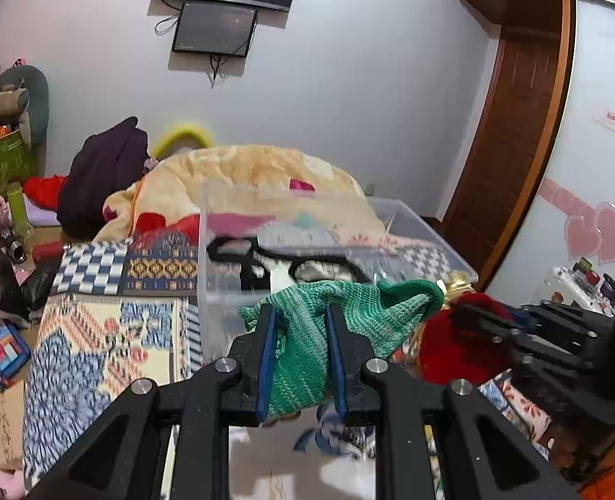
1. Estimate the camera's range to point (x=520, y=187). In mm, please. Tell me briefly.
Point (x=520, y=187) has a depth from the camera of 1543 millimeters.
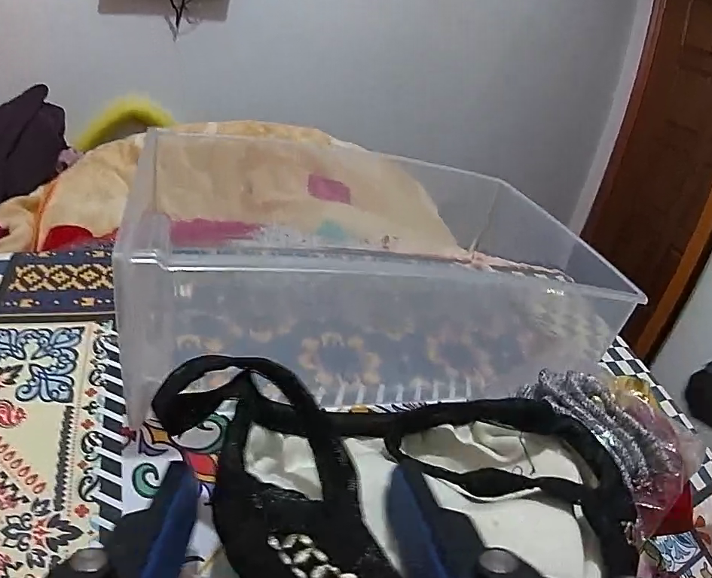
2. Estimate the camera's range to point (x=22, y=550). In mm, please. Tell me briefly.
Point (x=22, y=550) has a depth from the camera of 101 millimeters.
